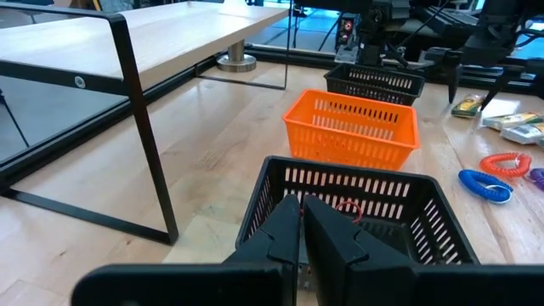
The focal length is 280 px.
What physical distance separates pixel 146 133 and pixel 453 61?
0.535 meters

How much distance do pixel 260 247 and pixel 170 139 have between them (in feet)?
1.178

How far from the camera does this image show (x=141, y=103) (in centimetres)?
17.2

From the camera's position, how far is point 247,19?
366mm

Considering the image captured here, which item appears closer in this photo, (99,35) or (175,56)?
(175,56)

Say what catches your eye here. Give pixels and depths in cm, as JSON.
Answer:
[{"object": "black tray", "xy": [357, 195], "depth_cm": 26.3}]

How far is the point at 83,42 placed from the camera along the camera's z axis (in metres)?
0.227

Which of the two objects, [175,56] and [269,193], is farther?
[269,193]

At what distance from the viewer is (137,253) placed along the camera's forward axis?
235mm

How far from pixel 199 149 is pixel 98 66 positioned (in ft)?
0.660

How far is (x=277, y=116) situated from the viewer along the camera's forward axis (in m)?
0.463

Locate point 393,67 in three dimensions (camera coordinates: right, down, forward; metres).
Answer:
(0.290, -0.213, 0.663)

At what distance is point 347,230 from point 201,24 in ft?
1.052

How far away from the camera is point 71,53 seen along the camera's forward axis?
0.654 feet

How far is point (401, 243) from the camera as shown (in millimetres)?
249

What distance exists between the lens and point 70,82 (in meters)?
0.173

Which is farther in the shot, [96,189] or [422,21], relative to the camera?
[422,21]

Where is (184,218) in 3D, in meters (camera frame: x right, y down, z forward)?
(-0.087, 0.062, 0.269)
